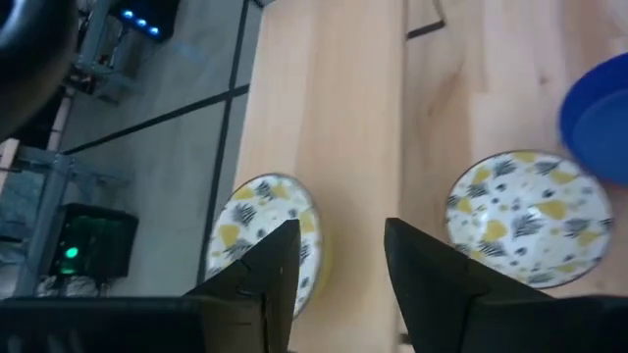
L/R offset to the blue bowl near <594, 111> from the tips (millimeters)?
right: 259mm
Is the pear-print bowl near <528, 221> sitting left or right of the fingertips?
right
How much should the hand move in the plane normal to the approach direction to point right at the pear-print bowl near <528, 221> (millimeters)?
right: 198mm and down: 89mm
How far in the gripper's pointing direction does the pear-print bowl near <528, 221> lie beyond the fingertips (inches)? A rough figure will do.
7in
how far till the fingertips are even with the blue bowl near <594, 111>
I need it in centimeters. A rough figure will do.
21cm
